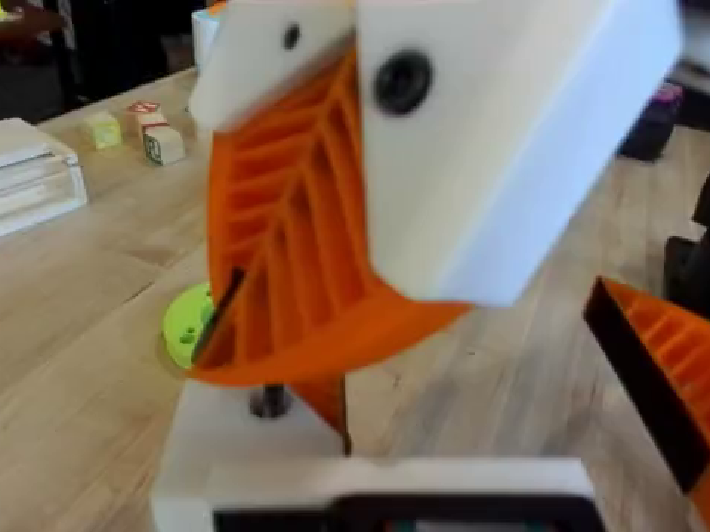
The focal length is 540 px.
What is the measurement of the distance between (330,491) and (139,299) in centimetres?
35.3

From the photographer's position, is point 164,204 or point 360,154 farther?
point 164,204

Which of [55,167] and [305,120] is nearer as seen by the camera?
[305,120]

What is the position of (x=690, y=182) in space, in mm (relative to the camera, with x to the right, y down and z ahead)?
(419, -104, 687)

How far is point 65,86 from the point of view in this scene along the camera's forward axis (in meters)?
2.53

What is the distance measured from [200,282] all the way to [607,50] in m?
0.39

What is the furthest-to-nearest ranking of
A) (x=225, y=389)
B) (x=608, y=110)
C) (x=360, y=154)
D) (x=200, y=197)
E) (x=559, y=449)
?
(x=200, y=197) > (x=559, y=449) > (x=225, y=389) > (x=360, y=154) > (x=608, y=110)

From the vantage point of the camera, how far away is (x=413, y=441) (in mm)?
335

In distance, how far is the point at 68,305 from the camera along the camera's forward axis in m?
0.40

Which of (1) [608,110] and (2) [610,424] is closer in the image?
(1) [608,110]

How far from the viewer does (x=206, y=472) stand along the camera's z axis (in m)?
0.11

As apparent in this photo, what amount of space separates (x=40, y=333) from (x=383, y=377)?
9.54 inches

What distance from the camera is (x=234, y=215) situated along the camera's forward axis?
5.80 inches

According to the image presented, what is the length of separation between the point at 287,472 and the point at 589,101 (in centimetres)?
8.4

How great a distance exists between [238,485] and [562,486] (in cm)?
5.8

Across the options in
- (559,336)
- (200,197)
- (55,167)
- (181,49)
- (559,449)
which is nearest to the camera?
(559,449)

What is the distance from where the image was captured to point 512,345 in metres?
0.41

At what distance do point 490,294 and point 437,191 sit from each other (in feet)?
0.07

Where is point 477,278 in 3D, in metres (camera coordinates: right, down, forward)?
(0.021, 0.002, 0.095)

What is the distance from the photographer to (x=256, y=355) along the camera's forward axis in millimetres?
125

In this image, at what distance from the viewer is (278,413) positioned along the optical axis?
14.8cm

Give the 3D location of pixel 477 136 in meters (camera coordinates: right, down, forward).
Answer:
(0.019, -0.021, 0.087)

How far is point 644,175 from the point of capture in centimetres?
68.9
